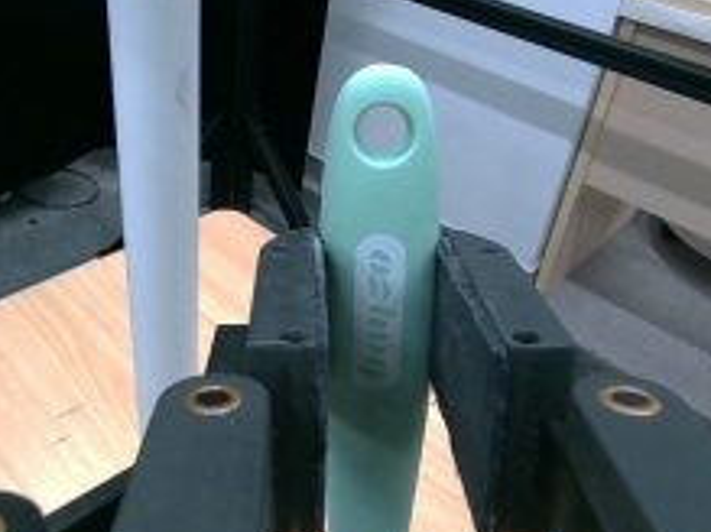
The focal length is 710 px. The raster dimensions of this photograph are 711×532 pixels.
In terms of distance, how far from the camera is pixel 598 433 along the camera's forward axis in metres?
0.07

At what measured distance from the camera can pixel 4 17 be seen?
4.316 feet

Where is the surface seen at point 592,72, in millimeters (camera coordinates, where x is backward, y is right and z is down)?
(-1374, 456, -374)

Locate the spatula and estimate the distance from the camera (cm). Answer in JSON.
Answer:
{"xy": [378, 326], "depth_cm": 10.6}

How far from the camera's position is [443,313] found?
98mm

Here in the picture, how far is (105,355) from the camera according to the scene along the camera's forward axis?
564 mm

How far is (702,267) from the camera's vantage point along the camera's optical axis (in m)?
1.87

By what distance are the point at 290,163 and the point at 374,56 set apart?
38.1cm

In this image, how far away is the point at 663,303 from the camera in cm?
173.3

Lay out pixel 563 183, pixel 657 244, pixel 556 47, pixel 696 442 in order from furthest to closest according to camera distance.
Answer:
pixel 657 244, pixel 563 183, pixel 556 47, pixel 696 442

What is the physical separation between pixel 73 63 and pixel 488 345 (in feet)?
5.31

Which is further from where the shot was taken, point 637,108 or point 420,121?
point 637,108

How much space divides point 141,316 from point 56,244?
1.55 m

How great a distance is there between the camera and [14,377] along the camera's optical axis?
531 millimetres

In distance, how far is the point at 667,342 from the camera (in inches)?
63.62

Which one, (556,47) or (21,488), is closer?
(21,488)

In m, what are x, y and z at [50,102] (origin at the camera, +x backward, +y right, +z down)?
(-1.497, -0.668, -0.359)

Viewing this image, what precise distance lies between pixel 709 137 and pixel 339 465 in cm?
137.6
